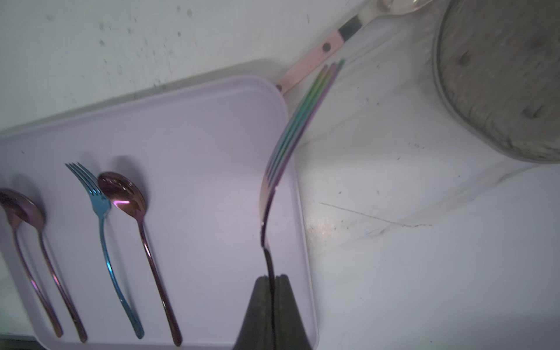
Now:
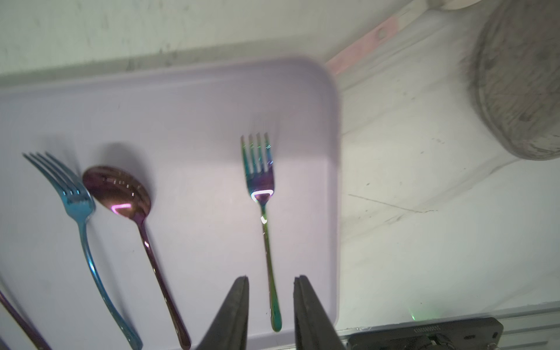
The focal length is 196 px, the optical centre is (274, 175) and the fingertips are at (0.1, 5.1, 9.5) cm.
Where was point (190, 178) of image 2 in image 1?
[176, 184]
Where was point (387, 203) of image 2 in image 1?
[366, 214]
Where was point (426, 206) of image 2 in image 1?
[415, 220]
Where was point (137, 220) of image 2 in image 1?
[137, 218]
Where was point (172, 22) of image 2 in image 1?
[162, 63]
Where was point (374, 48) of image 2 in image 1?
[322, 61]
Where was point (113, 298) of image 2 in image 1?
[122, 286]
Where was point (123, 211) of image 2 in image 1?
[125, 208]
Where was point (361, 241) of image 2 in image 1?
[340, 254]
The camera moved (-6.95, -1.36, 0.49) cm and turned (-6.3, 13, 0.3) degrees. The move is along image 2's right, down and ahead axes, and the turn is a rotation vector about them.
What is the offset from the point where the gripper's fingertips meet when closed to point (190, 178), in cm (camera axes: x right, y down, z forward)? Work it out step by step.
In image 1: (176, 184)
Lens distortion: small
Corrected for the turn = (176, 184) rotated by (6.3, -13, -0.3) degrees = (112, 163)
Parallax in x = 112 − 190 = -78 px
Pixels from centre = 112 − 274 = -162 px
Depth = (focal length × move right − pixels from centre × move ahead) / parallax = (196 × (-6.95) − (-162) × 0.49) / (-78) = (-1362.2 − (-79.38)) / (-78) = -1282.82 / (-78) = 16.4 cm
Right of the camera = (x − centre x) × depth / focal length = (190 − 274) × 16.4 / 196 = -7.0 cm
Down from the camera = (y − centre y) × depth / focal length = (178 − 175) × 16.4 / 196 = 0.3 cm
Offset = (right, down, depth) − fingertips = (-7.0, 0.3, 16.4) − (0.1, 5.1, 9.5) = (-7.1, -4.8, 6.9) cm
If I closed now, would that point be between the fingertips? no
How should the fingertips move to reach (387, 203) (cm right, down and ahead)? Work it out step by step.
In image 1: (366, 214)
Lens distortion: small
Corrected for the turn = (366, 214) rotated by (6.3, -13, -0.3) degrees = (315, 190)
Parallax in x = 315 − 387 = -72 px
Pixels from centre = 315 − 274 = 41 px
Depth = (focal length × move right − pixels from centre × move ahead) / parallax = (196 × (-6.95) − 41 × 0.49) / (-72) = (-1362.2 − 20.09) / (-72) = -1382.29 / (-72) = 19.2 cm
Right of the camera = (x − centre x) × depth / focal length = (387 − 274) × 19.2 / 196 = 11.1 cm
Down from the camera = (y − centre y) × depth / focal length = (203 − 175) × 19.2 / 196 = 2.7 cm
Offset = (right, down, depth) − fingertips = (11.1, 2.7, 19.2) − (0.1, 5.1, 9.5) = (11.0, -2.4, 9.7) cm
If I closed now, would that point be between the fingertips? no
